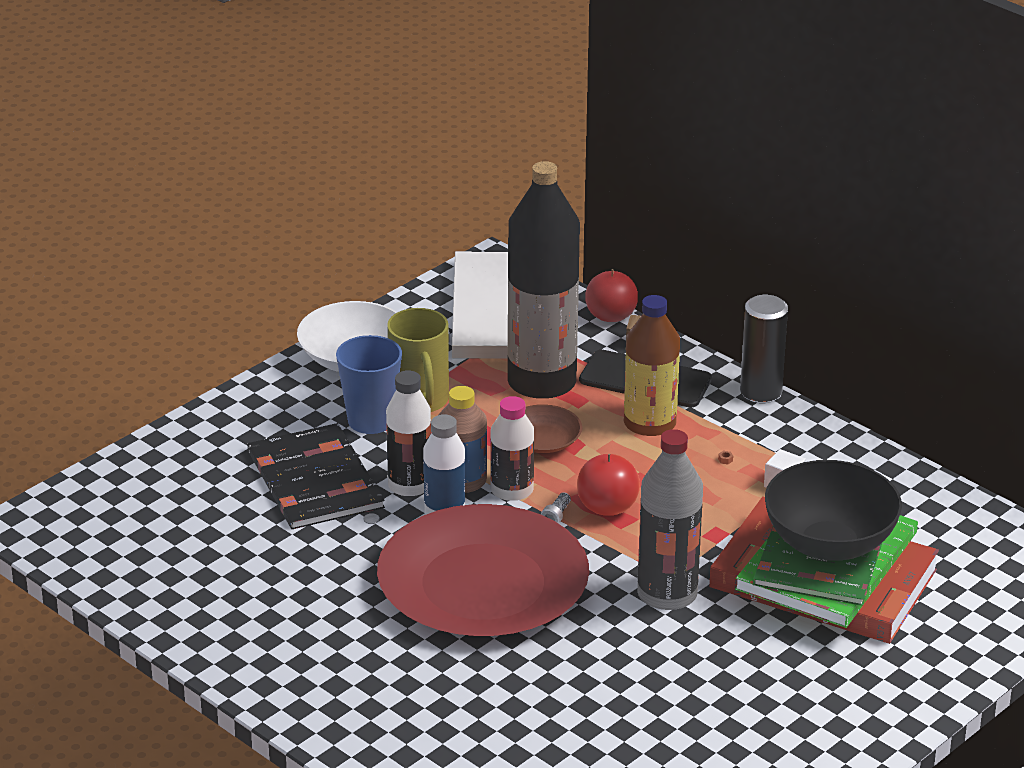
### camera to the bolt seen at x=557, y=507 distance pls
3.45 m.

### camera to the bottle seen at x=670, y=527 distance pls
3.27 m.

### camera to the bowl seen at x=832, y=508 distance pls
3.38 m.

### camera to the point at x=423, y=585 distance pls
3.36 m.

